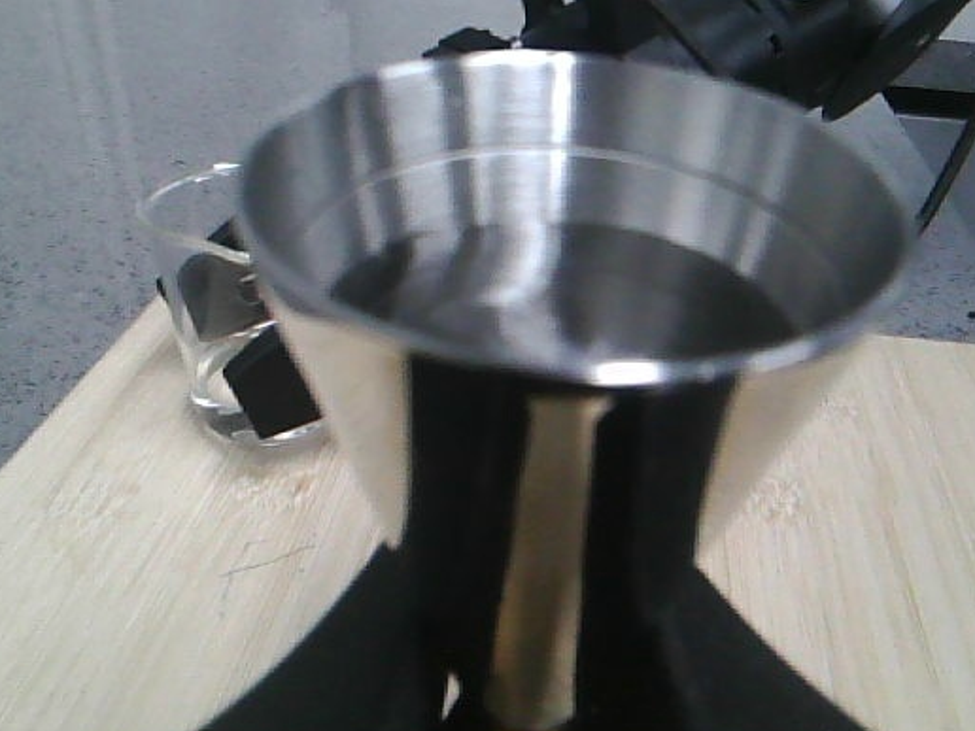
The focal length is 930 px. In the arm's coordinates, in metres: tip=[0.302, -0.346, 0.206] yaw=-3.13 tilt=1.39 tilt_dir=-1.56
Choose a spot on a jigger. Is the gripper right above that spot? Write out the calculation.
Jigger: at (571, 282)
Going straight down, the gripper lands at: (528, 557)
Error right in the image ≈ 0.003 m
Error up in the image ≈ -0.005 m, after correcting for the viewing angle (in raw pixels, the point is above the landing spot)
Image right, in the arm's axes = (cos(yaw), sin(yaw)) = (cos(-3.13), sin(-3.13)) = (-1.000, -0.012)
Image up, in the arm's axes = (-sin(yaw), cos(yaw)) = (0.012, -1.000)
Move = error right × image right + error up × image up = 0.003 × (-1.000, -0.012) + (-0.005) × (0.012, -1.000) = (-0.003, 0.005) m
New position = tip + move = (0.302, -0.346) + (-0.003, 0.005) = (0.299, -0.341) m
Length of the move = √((-0.003)² + 0.005²) = 0.006 m
Lined up (within 0.02 m)? 0.006 < 0.02, so yes
